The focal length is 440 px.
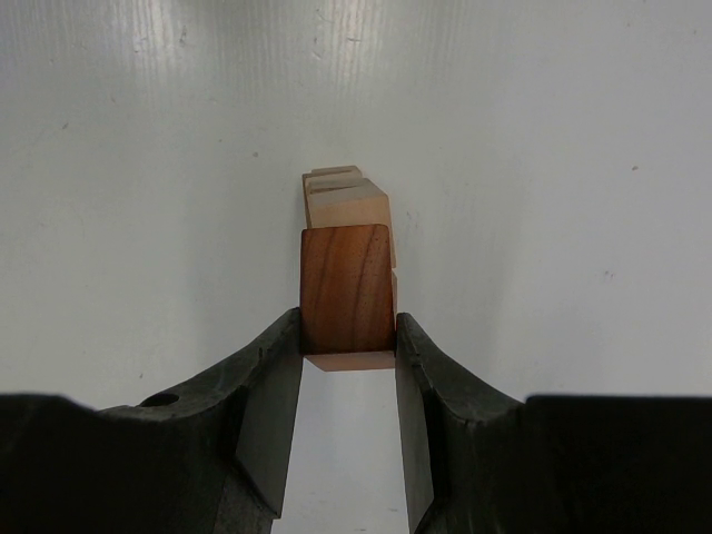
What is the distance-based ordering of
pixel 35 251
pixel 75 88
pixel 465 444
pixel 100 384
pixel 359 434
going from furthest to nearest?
1. pixel 359 434
2. pixel 100 384
3. pixel 35 251
4. pixel 75 88
5. pixel 465 444

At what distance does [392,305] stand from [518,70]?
0.721ft

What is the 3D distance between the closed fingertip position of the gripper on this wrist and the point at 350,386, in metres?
0.212

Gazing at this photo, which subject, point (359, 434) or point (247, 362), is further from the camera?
point (359, 434)

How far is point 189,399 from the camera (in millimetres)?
73

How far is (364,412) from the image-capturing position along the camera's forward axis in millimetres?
356

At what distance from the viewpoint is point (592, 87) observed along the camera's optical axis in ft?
0.949

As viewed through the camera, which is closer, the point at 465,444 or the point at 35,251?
the point at 465,444

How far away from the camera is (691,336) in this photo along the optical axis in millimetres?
370

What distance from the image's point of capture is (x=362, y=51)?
26.6 cm

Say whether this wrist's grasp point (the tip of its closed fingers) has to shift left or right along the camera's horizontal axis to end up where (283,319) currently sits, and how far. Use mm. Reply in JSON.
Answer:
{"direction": "left", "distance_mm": 19}

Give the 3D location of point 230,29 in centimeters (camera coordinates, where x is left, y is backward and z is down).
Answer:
(7.8, -25.3, -13.7)

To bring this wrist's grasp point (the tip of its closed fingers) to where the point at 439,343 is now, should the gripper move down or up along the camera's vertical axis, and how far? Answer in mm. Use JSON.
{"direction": "down", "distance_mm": 43}

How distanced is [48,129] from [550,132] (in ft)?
1.045

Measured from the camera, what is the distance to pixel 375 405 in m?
0.355

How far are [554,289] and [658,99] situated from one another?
0.150 metres

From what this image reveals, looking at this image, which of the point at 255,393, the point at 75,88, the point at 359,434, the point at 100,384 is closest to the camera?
the point at 255,393

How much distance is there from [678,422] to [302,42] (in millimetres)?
277

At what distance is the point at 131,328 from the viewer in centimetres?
30.8

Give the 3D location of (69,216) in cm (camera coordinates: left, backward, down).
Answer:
(18.9, -27.7, -3.1)

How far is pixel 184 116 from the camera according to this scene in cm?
26.6

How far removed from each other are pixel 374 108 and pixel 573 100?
13.5 centimetres

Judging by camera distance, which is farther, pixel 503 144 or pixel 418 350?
pixel 503 144

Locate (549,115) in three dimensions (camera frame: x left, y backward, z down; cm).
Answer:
(-12.4, -29.2, -10.1)

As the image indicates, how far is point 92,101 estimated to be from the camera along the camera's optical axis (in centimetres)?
25.7

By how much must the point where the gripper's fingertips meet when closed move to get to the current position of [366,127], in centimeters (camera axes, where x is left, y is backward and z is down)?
(-0.6, -13.2, -10.7)

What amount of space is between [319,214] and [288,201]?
5.43 inches
